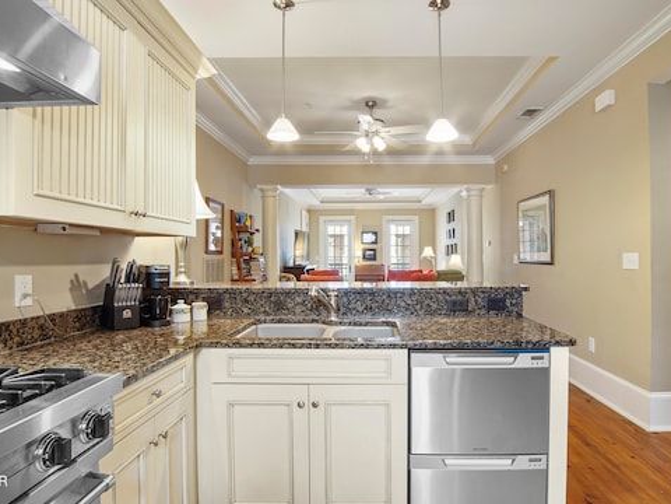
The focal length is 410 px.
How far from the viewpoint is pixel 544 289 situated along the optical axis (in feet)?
14.0

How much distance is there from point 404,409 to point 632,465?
1.64m

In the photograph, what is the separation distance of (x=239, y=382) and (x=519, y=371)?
117cm

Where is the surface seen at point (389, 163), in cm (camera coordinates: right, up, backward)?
(83, 133, -612)

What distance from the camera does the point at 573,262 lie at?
11.9 feet

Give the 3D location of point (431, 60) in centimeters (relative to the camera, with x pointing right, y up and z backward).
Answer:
(82, 161, -341)

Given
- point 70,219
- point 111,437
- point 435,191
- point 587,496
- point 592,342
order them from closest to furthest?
1. point 111,437
2. point 70,219
3. point 587,496
4. point 592,342
5. point 435,191

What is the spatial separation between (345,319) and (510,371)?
88 centimetres

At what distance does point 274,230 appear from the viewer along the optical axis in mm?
6684

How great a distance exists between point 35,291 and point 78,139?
2.25ft

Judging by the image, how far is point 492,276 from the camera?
623cm

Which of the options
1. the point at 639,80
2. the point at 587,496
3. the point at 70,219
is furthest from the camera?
the point at 639,80

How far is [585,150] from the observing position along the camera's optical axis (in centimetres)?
341

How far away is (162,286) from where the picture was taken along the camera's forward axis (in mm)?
2327

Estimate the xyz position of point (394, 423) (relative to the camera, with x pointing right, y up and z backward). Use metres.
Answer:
(0.25, -0.71, -1.68)

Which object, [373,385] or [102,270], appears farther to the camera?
[102,270]

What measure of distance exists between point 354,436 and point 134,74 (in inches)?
70.2

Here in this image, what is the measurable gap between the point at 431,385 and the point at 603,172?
2569 millimetres

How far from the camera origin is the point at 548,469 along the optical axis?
1617 mm

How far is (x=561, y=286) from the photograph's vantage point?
3862mm

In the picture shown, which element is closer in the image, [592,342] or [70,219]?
[70,219]

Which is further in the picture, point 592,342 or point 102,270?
point 592,342

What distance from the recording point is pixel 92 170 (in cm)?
159
